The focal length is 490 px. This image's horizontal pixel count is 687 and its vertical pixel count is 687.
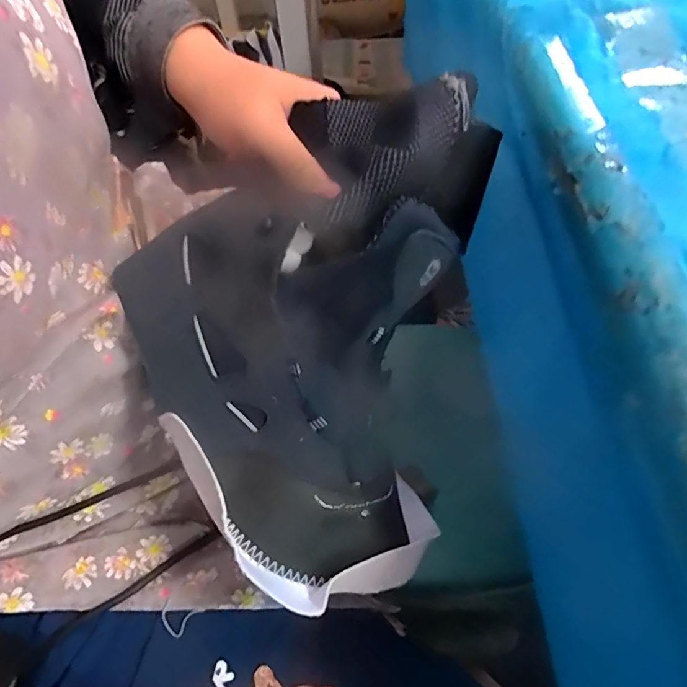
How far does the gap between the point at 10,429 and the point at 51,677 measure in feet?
0.465

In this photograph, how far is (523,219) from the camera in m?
0.337

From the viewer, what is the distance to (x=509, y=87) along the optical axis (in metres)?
0.337

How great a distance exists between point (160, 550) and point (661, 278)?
1.044 ft

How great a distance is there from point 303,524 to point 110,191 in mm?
229

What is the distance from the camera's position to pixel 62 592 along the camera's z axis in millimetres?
291

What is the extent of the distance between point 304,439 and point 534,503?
183mm

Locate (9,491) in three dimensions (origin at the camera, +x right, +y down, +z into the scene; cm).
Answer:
(-18.4, 8.2, 27.0)

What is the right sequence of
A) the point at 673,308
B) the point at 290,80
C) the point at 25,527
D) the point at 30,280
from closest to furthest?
1. the point at 673,308
2. the point at 30,280
3. the point at 290,80
4. the point at 25,527

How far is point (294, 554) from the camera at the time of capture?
0.864 feet

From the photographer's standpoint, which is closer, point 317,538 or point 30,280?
point 30,280

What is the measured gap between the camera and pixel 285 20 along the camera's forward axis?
663 millimetres

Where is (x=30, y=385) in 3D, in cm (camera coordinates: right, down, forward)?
(-16.2, 2.2, 25.4)

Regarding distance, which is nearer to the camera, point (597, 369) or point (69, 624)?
point (597, 369)

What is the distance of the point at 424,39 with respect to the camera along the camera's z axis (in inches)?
23.24

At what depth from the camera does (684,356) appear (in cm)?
18.1

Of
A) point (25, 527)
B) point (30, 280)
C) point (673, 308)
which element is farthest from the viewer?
point (25, 527)

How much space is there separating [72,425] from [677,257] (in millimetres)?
312

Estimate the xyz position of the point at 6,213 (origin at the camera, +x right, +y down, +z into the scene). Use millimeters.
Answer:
(-136, -52, 197)

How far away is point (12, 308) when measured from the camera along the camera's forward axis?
209 millimetres

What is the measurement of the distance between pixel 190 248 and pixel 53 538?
0.197 m

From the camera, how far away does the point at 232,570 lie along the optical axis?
1.067 ft

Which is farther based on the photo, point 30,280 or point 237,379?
point 237,379
